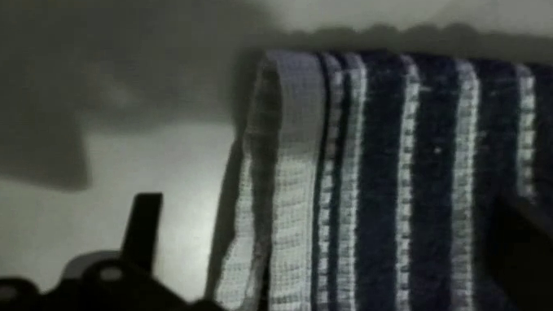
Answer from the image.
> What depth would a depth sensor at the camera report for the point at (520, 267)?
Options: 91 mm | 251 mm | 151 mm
151 mm
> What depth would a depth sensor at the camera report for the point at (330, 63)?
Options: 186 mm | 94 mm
186 mm
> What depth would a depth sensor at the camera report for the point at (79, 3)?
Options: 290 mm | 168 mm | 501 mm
168 mm
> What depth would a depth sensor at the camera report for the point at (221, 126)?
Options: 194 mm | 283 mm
194 mm
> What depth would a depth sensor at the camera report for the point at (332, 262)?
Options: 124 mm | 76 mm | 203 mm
203 mm
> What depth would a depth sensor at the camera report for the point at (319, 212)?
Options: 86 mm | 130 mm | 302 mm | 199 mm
199 mm
